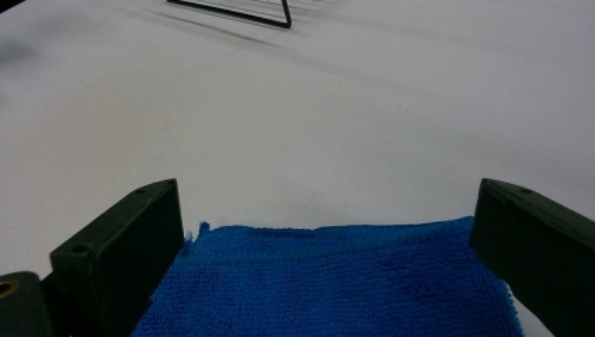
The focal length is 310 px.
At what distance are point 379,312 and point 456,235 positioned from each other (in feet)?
0.142

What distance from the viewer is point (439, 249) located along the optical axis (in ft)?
0.381

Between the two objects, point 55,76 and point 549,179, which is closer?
point 549,179

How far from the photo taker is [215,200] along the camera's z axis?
18.2cm

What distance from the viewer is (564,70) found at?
0.596 ft

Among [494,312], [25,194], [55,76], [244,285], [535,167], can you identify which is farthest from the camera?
[55,76]

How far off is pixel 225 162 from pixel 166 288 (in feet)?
0.283

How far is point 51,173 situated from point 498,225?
28.2cm

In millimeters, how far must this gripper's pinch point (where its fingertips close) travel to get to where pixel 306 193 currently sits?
59

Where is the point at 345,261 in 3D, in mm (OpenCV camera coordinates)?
(20, 39, 126)

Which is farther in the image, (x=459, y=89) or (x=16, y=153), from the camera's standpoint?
(x=16, y=153)

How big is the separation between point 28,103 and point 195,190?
0.796ft

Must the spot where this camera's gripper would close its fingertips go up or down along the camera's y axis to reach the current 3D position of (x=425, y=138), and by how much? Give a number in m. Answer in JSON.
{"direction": "up", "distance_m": 0.024}

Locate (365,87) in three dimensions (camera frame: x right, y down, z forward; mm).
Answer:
(47, -55, 210)

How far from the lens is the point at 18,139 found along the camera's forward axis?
264 millimetres

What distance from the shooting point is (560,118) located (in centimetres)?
16.4

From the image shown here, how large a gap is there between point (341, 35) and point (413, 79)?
0.080 meters

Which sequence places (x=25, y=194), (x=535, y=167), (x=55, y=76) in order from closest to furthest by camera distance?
(x=535, y=167), (x=25, y=194), (x=55, y=76)

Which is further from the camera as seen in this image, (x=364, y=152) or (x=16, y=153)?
(x=16, y=153)

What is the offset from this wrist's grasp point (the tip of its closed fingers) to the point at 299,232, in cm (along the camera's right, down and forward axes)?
(-0.7, 2.6, 4.3)

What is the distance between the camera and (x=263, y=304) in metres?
0.122

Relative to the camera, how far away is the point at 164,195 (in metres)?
0.081

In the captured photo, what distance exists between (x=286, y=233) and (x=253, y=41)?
194 millimetres

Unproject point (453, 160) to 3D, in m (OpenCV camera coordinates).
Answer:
(0.084, -0.004, 0.163)

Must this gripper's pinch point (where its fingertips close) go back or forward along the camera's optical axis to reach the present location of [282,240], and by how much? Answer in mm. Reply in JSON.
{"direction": "forward", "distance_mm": 39}

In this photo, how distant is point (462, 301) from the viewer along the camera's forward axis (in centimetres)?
10.1

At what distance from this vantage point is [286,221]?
16.4 cm
